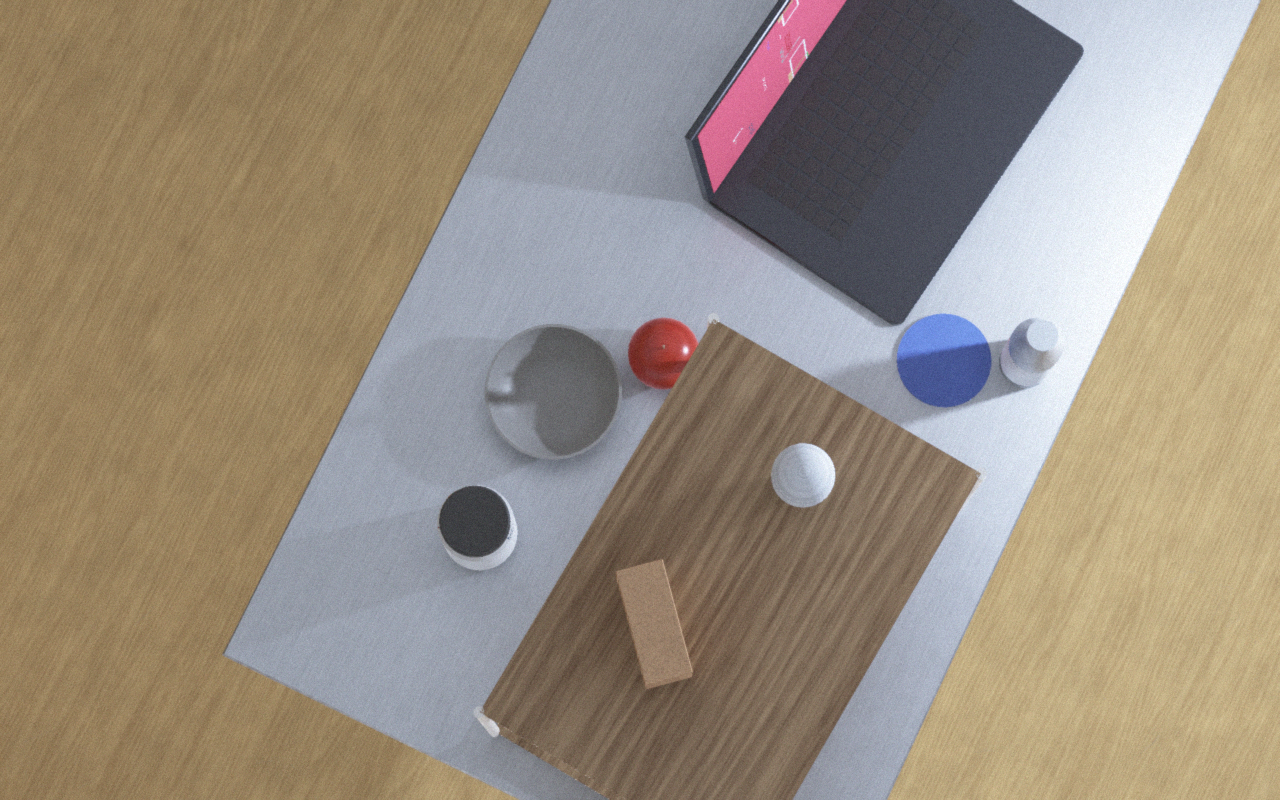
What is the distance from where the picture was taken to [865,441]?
119.35 inches

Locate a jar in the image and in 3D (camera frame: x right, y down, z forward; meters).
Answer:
[477, 527], at (-0.155, 0.121, 3.213)

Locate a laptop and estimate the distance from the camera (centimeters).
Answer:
[875,132], 336.8 centimeters

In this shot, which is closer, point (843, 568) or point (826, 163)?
point (843, 568)

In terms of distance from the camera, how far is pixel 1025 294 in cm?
335.4

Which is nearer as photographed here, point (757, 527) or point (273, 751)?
point (757, 527)

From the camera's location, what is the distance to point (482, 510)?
321.5cm

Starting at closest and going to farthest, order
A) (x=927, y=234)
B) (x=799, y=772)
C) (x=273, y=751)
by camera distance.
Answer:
1. (x=799, y=772)
2. (x=927, y=234)
3. (x=273, y=751)

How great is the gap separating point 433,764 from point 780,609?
1184mm

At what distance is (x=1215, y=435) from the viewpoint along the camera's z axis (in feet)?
13.65

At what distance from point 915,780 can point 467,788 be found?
0.54m

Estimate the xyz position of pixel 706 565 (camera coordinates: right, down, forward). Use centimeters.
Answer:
(5.9, 14.8, 301.4)

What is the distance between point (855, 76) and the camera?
11.075 ft

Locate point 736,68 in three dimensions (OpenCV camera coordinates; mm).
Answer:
(91, -311, 3165)

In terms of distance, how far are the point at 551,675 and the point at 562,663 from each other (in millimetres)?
14

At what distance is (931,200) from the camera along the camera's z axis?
3357 mm

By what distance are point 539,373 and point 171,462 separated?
95.5cm

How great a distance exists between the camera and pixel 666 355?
328.0 centimetres

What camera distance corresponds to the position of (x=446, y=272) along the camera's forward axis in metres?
3.36
